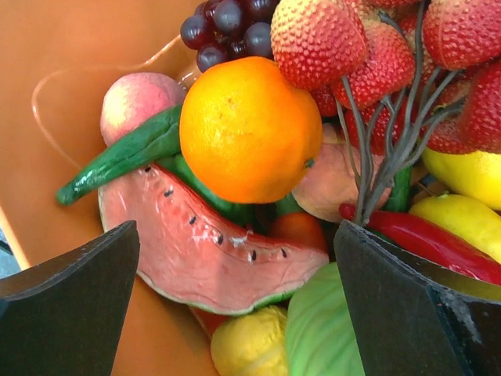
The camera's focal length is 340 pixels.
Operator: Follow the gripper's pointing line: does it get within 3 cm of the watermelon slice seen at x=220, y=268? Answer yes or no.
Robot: No.
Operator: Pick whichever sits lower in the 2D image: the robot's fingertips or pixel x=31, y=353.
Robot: Pixel x=31, y=353 is lower in the 2D image.
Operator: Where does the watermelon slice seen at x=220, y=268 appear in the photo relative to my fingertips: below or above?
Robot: The watermelon slice seen at x=220, y=268 appears below the fingertips in the photo.
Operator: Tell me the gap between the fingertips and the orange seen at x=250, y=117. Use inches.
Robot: Measured from the fingertips, the orange seen at x=250, y=117 is 1.9 in away.
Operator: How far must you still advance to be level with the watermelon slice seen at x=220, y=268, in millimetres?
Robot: Along the tool axis, the watermelon slice seen at x=220, y=268 sits beyond the tool tip by 7 mm.
